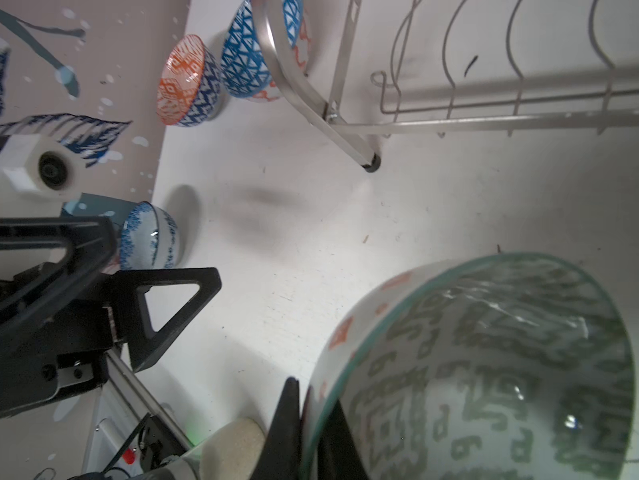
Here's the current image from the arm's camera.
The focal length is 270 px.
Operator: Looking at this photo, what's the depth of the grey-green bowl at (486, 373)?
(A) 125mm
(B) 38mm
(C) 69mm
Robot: A
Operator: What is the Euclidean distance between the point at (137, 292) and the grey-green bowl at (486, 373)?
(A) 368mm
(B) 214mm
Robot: B
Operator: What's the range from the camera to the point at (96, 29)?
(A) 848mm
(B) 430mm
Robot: B
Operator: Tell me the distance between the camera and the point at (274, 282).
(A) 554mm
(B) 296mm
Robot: B
